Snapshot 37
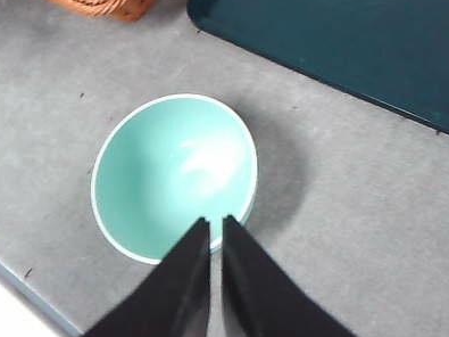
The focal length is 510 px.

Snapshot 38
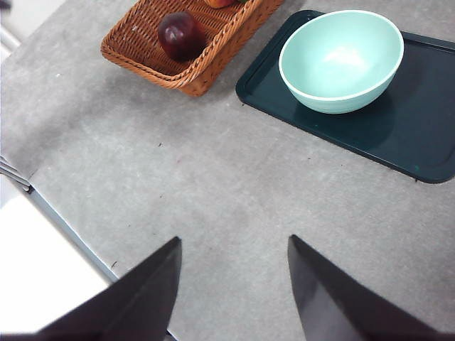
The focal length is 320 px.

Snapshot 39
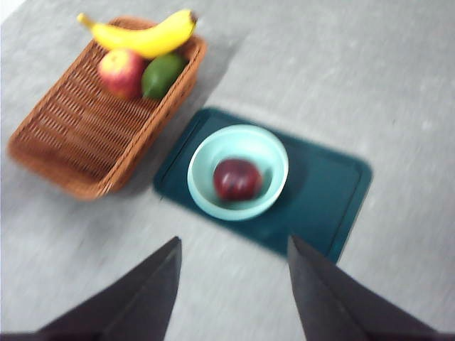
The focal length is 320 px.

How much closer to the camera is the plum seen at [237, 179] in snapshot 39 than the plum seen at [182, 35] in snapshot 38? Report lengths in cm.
6.5

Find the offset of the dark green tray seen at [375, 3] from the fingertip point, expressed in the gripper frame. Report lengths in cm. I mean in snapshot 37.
right 13.0, then up 0.2, then forward 31.2

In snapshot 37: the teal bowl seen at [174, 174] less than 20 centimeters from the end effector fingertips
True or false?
false

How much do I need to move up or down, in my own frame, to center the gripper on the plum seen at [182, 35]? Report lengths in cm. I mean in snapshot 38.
up 8.4

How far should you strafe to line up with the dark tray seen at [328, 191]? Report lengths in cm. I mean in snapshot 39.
right 12.2

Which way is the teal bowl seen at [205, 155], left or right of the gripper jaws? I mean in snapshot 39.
left

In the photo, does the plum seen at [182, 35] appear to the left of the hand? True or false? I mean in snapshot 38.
true

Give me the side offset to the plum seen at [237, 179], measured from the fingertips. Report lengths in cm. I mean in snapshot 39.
right 0.4

